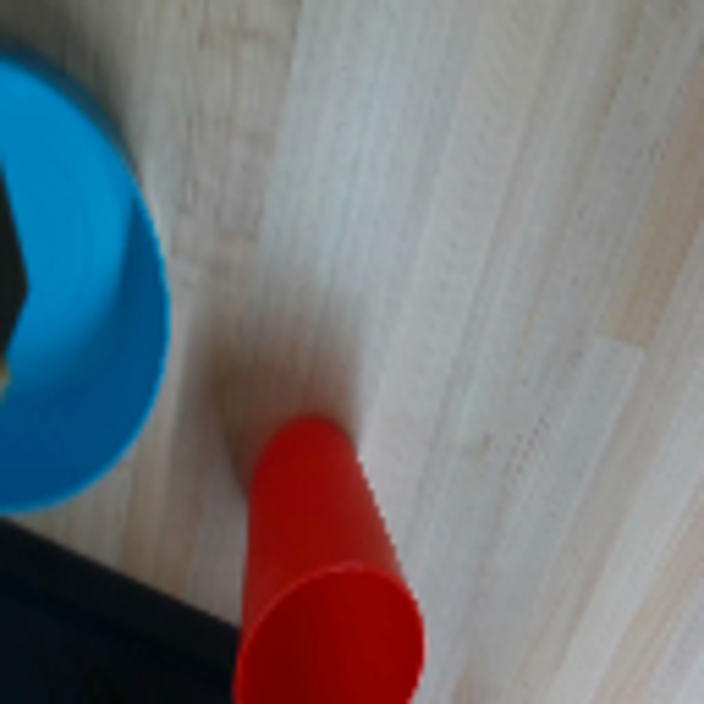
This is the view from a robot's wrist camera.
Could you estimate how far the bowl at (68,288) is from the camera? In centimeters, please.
27.6 cm

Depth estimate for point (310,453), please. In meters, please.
0.283 m

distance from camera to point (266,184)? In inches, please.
10.8 in

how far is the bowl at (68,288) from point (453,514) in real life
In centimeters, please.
19.9 cm

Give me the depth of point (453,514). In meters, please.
0.348 m

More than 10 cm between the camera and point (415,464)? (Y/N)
Y

